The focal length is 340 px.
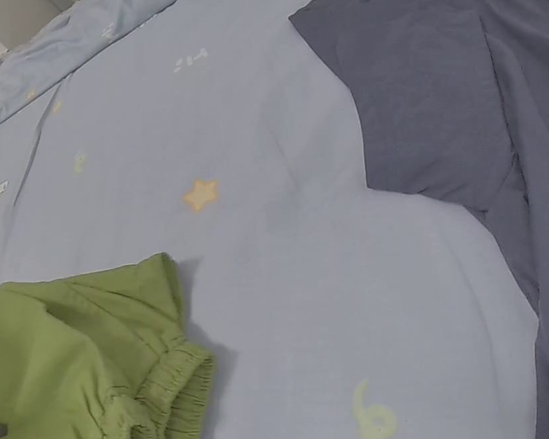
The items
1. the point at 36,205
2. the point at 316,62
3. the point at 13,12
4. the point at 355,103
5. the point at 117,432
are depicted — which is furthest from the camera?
the point at 13,12

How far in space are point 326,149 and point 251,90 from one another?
0.125 metres

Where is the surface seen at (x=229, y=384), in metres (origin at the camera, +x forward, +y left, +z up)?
(0.214, 0.026, -0.109)

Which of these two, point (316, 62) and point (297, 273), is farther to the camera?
point (316, 62)

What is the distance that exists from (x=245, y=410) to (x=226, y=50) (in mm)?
412

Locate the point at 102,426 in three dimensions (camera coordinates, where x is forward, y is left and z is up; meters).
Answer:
(0.175, 0.104, -0.132)

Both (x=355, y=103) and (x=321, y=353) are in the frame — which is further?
(x=355, y=103)

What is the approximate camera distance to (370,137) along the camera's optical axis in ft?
0.939

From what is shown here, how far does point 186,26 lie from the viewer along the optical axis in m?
0.516

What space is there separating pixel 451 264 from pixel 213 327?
0.165 metres

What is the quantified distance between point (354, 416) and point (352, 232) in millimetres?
121

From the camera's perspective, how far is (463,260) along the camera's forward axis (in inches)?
8.58

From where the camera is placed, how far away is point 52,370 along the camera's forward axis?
8.22 inches

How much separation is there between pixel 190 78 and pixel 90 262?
10.36 inches

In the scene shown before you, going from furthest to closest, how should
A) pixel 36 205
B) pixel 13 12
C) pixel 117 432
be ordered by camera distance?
pixel 13 12, pixel 36 205, pixel 117 432

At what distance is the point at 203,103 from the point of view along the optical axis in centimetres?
38.8

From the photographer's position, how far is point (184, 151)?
0.354 metres

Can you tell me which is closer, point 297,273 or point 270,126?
point 297,273

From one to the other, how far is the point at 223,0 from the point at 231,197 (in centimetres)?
40.0

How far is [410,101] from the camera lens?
288 mm

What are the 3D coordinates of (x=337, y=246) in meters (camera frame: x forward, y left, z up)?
(0.249, -0.044, -0.018)

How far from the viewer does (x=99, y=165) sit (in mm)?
400

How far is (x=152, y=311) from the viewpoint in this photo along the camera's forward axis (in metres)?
0.237
